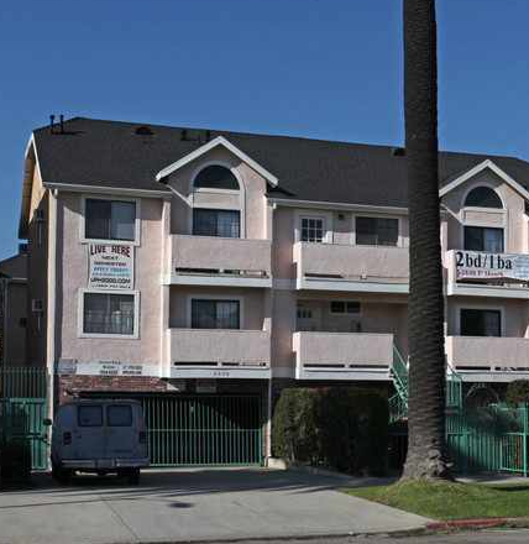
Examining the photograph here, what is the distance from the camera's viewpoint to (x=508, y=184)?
119 ft

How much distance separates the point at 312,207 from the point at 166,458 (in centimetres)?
946

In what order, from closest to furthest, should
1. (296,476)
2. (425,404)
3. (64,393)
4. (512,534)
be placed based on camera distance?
(512,534), (425,404), (296,476), (64,393)

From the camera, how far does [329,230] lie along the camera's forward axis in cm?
3474

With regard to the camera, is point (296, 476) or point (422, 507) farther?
point (296, 476)

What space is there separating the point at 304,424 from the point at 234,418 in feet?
18.1

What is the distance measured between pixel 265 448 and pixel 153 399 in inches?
153

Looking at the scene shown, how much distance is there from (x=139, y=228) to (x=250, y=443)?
7.76 metres

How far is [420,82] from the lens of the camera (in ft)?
67.0

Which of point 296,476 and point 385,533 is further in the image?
point 296,476

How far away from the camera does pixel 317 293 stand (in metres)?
34.5

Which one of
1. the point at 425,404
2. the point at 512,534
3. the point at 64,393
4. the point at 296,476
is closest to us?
the point at 512,534

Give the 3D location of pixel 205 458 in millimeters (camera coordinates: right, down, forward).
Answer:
(-1864, 5912, 32831)

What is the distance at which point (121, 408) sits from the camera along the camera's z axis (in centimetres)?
2382

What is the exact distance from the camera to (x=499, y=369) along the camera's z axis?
34.8m

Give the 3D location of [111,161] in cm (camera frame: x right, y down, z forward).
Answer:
(-495, -359, 3365)

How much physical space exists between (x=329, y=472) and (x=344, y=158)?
15335 mm

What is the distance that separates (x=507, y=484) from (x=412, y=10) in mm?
10582

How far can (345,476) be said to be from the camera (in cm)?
2437

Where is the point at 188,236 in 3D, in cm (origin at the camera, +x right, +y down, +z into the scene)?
(-237, -110, 3234)

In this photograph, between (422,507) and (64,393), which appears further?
(64,393)

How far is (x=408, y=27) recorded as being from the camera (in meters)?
20.7

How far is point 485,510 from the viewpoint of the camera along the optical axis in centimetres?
1780
